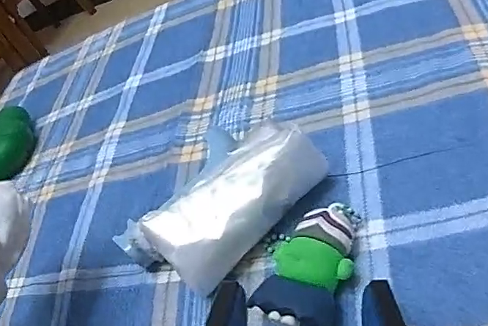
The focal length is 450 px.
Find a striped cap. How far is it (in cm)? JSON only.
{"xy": [330, 225], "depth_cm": 15.5}
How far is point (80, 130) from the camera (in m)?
0.287
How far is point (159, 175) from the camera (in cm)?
22.5
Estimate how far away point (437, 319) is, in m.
0.136
